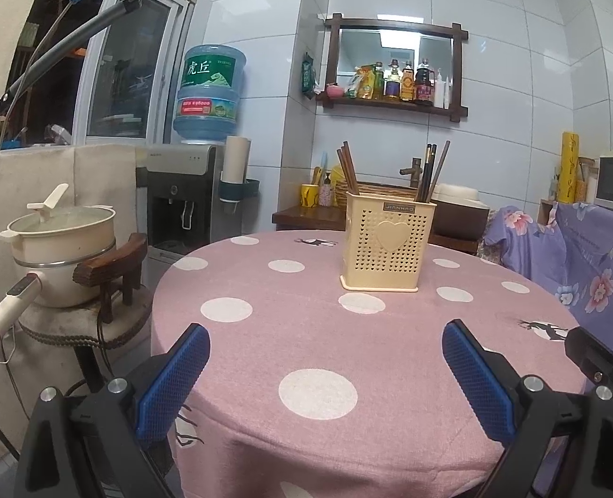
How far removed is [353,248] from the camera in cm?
45.3

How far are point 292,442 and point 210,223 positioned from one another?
0.930 m

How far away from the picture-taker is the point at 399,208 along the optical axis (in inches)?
17.02

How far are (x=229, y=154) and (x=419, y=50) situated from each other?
1.138 meters

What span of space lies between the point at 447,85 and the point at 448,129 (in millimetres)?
235

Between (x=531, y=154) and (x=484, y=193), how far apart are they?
36.9 cm

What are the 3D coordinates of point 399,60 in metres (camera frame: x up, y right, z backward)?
(0.973, 0.465, -1.216)

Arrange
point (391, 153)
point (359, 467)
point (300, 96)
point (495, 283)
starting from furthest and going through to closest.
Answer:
point (391, 153), point (300, 96), point (495, 283), point (359, 467)

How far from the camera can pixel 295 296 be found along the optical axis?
436mm

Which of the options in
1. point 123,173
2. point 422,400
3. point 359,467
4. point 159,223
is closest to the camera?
point 359,467

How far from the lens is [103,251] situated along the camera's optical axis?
0.509 metres

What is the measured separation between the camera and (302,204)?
139.9cm

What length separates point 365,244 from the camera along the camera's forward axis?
45.0cm

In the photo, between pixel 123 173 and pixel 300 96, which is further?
pixel 300 96

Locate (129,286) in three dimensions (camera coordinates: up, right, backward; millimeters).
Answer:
(-81, -380, -536)

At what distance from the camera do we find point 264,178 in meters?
1.181

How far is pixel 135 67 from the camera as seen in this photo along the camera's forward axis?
0.920 meters

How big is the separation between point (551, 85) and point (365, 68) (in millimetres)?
1089

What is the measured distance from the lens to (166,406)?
0.073m

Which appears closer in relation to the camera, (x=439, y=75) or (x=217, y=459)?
(x=217, y=459)

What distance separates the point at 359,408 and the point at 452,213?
86.9cm

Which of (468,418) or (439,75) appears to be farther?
(439,75)

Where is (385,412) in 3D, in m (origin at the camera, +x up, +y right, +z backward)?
(-0.141, 0.065, -0.215)
